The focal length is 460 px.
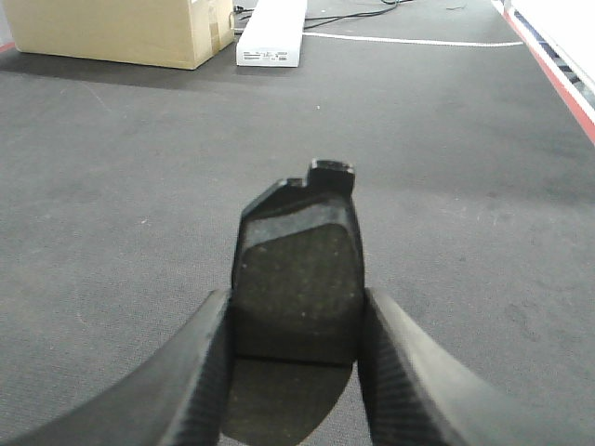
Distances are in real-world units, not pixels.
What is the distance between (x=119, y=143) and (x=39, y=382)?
0.44 meters

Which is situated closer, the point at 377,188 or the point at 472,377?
the point at 472,377

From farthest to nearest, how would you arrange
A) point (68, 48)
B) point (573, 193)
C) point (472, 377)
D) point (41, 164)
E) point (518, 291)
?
point (68, 48), point (41, 164), point (573, 193), point (518, 291), point (472, 377)

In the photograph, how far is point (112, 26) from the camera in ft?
3.27

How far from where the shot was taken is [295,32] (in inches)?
42.94

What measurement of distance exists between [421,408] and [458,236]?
498 mm

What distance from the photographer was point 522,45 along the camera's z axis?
1.16m

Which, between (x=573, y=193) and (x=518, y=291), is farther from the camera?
(x=573, y=193)

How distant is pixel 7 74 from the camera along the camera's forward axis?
989mm

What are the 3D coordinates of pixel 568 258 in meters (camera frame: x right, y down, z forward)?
(0.299, 0.056, 0.512)

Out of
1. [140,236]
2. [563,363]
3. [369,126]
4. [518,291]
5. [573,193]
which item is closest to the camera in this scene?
[563,363]

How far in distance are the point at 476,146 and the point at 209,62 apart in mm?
629

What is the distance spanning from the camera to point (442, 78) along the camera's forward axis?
3.236 feet

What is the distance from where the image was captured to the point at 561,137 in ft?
2.51

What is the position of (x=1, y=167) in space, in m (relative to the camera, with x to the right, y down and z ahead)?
(-0.427, -0.059, 0.669)

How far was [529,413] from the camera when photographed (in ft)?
0.24

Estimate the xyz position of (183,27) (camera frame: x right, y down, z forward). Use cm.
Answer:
(-23.7, -37.8, 96.1)

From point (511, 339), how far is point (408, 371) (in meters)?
0.39

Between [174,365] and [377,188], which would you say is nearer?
[174,365]

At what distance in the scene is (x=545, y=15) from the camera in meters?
1.25

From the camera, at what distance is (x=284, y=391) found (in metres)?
0.13

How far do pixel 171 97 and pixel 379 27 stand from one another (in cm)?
70.5

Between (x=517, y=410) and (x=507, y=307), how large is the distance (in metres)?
0.42
